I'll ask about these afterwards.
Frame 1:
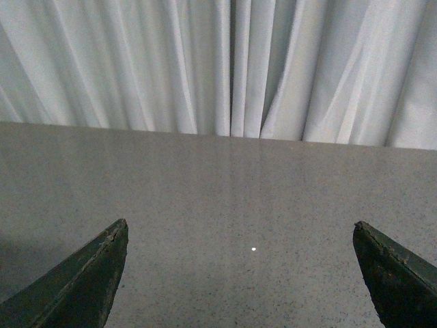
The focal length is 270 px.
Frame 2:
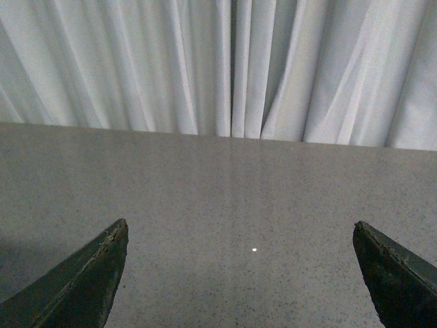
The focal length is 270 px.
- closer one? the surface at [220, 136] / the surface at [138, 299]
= surface at [138, 299]
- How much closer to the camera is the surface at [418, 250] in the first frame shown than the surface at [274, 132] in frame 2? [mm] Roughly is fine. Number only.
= 295
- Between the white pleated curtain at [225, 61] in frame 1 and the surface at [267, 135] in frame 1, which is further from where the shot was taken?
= surface at [267, 135] in frame 1
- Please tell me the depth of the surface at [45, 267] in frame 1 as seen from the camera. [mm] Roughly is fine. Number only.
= 365
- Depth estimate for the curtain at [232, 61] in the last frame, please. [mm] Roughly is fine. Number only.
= 593
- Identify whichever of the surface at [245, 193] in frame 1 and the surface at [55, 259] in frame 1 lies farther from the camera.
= surface at [245, 193] in frame 1
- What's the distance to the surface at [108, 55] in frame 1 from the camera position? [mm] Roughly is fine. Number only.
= 658
